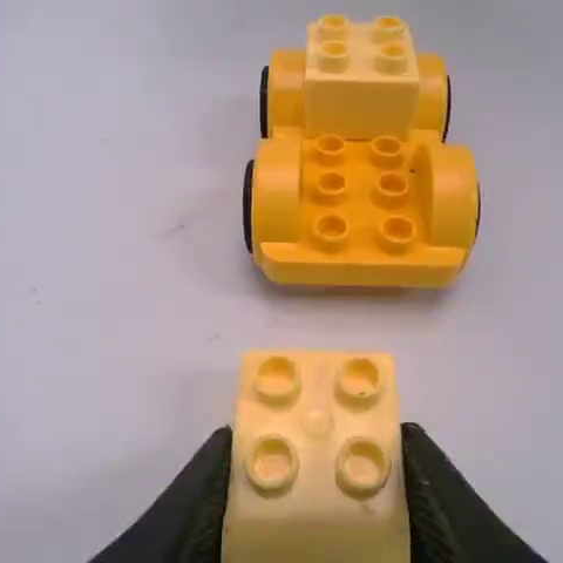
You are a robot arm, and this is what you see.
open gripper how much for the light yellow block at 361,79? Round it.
3 centimeters.
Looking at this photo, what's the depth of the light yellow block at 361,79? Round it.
12 centimeters.
